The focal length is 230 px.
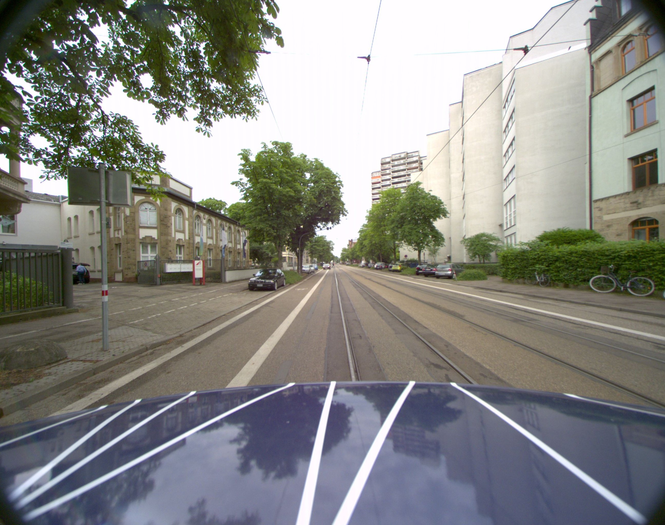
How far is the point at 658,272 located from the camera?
811cm

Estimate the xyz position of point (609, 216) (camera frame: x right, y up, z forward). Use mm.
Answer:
(17322, 3022, 14690)

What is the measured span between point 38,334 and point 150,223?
57.2 ft

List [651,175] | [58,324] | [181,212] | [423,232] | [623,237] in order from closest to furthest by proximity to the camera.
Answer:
[58,324] < [623,237] < [651,175] < [181,212] < [423,232]

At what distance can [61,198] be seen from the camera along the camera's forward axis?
13.7 ft

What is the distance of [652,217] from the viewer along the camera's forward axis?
1265 centimetres

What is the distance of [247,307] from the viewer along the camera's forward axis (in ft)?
32.1

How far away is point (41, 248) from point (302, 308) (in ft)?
113

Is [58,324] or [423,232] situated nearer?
[58,324]

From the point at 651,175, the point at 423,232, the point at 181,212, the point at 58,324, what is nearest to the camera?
the point at 58,324

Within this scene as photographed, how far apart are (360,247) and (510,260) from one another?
56262 millimetres

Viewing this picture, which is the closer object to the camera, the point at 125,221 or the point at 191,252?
the point at 125,221

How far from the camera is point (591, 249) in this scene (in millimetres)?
10442

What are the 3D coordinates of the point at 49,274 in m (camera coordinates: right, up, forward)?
(-9.41, -0.30, 7.74)

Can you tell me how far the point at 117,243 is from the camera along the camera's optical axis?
2006cm

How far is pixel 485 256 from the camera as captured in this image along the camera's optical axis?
26.2m

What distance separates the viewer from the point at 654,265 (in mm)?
8185

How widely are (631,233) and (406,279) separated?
47.2 feet

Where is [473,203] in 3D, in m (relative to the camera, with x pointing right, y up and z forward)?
(17.87, 7.86, 29.88)

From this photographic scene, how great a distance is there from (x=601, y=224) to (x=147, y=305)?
26.1 meters

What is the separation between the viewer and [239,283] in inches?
767

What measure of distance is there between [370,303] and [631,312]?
7927 millimetres

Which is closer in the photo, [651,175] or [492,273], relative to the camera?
[651,175]
